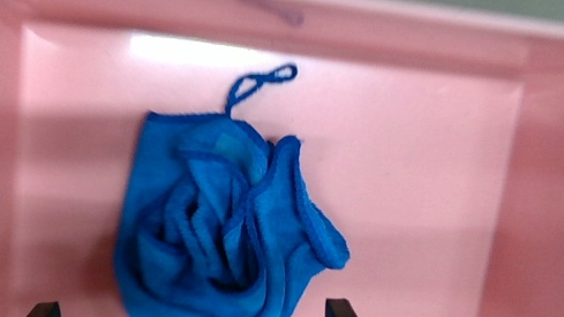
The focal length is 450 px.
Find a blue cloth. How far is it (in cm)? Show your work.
Pixel: (224, 239)
Edges: (115, 248), (307, 193)
Span in the image = sqrt((307 - 115)**2 + (248 - 193)**2) = 200 px
Physical span ~ 11.2 cm
Depth = focal length * physical span / span in the image = 450 * 11.2 / 200 = 25.2 cm
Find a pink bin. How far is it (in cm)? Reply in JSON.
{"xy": [440, 120], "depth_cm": 27.3}
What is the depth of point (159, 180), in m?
0.25
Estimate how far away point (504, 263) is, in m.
0.28
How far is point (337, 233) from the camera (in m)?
0.26
